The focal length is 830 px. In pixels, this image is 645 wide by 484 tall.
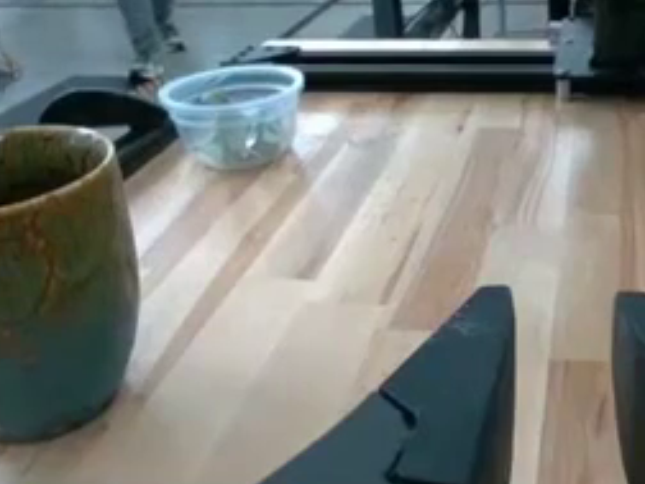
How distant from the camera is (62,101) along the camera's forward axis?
0.685 meters

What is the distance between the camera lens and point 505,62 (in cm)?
74.7

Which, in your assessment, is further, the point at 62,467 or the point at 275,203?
the point at 275,203

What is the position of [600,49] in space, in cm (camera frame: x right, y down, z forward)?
(24.2, -16.8, 69.0)

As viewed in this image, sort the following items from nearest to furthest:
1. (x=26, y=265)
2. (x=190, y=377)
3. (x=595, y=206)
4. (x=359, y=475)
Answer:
(x=359, y=475) < (x=26, y=265) < (x=190, y=377) < (x=595, y=206)

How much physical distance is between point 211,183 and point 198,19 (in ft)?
12.034

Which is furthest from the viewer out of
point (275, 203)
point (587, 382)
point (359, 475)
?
point (275, 203)

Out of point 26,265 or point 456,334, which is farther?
point 26,265

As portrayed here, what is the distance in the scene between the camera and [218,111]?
616 millimetres

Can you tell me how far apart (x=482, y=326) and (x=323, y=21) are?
144.23 inches

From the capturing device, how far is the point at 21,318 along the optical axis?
34.1 cm

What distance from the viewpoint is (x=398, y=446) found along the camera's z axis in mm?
67

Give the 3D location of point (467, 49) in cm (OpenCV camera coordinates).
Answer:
(14.1, -18.7, 79.3)

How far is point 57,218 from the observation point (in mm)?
333

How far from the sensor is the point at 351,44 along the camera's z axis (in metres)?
0.845

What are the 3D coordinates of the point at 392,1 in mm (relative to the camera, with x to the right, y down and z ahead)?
(148, -505, 1723)

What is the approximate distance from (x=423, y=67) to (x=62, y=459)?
0.499m

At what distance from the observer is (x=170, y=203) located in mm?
592

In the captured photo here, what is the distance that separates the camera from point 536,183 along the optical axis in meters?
0.553

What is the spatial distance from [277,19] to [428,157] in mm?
3509

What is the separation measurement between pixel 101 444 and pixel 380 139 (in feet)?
1.147

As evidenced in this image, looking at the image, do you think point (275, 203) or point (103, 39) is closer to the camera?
point (275, 203)

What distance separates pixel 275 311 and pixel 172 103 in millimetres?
239
